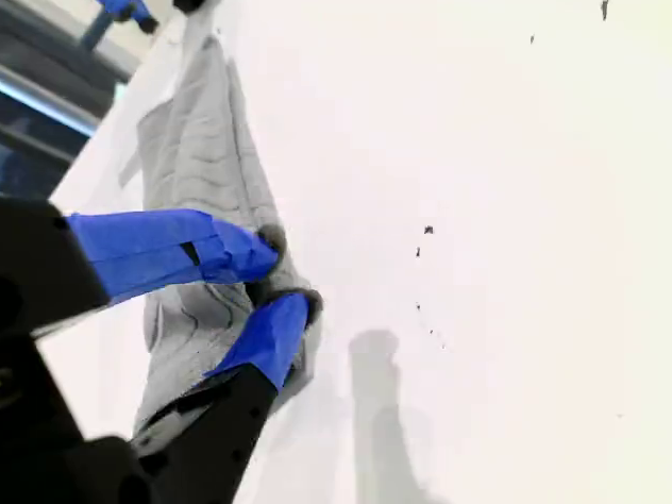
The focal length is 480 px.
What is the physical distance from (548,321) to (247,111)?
0.673 ft

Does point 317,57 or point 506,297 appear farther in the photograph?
point 317,57

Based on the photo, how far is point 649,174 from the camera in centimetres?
11.7

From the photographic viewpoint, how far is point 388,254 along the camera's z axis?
163 mm

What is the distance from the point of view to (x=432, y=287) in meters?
0.15

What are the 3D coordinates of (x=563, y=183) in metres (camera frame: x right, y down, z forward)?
(0.062, -0.019, 0.131)

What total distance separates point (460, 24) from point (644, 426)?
146 mm

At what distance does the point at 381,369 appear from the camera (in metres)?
0.15

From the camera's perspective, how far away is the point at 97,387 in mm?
277

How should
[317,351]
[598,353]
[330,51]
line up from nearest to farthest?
1. [598,353]
2. [317,351]
3. [330,51]

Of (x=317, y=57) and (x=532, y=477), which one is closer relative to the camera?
(x=532, y=477)

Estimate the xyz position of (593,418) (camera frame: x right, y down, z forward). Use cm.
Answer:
(5.8, 3.7, 10.8)

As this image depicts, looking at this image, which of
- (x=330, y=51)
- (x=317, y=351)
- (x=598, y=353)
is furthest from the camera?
(x=330, y=51)

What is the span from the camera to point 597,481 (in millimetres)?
103

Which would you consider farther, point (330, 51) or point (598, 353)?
point (330, 51)

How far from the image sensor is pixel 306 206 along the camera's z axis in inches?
8.02

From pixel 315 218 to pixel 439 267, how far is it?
0.07m

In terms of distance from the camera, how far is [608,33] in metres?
0.14

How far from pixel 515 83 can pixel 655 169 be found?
0.05m

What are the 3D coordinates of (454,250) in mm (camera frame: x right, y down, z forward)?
(36, 0, 146)

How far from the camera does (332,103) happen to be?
0.22m

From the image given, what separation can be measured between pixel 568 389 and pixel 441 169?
3.09 inches
